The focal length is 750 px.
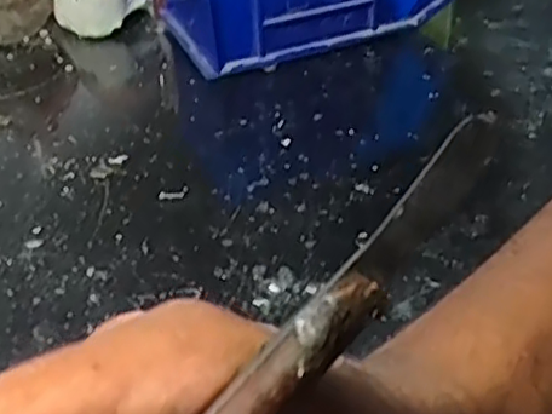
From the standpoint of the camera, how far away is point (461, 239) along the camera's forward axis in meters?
0.326

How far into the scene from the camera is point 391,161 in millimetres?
372

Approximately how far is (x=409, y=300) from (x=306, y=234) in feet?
0.195

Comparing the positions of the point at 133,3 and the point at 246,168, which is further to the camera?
the point at 133,3

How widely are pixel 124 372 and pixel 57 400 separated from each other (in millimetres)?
11

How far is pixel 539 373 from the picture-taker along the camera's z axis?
18.9 cm

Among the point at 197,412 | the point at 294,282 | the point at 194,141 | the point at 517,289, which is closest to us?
the point at 197,412

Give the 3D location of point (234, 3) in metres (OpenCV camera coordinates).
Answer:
(-0.024, -0.117, 0.428)

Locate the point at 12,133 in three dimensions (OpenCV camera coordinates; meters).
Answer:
(-0.141, -0.039, 0.411)

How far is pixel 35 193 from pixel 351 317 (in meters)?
0.273

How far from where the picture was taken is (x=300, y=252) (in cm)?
32.7

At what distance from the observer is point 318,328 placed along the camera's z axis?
12.6 cm

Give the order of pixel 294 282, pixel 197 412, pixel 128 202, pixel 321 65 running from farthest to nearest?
pixel 321 65, pixel 128 202, pixel 294 282, pixel 197 412

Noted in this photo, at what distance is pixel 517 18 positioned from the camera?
491mm

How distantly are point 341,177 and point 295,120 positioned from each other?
5.7cm

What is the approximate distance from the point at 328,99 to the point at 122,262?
158 millimetres

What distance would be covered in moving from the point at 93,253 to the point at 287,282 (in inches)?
3.44

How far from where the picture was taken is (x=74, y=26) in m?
0.498

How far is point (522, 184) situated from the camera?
1.153ft

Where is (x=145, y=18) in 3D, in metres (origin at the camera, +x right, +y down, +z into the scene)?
(-0.089, -0.129, 0.517)

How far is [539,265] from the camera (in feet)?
0.707

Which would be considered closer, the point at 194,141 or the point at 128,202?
the point at 128,202

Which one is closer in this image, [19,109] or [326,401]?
[326,401]
